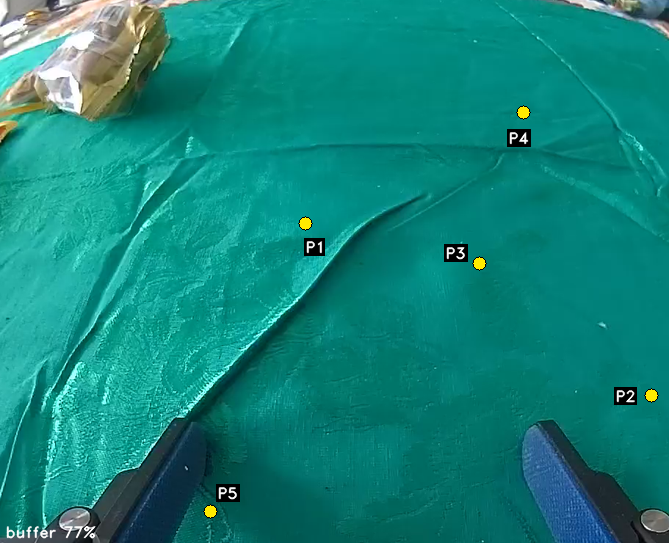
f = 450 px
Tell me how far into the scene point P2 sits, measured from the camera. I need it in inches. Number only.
4.4
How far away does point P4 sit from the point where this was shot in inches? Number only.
8.7
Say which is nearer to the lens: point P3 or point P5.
point P5
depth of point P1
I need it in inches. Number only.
6.6
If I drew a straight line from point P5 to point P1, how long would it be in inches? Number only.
4.2
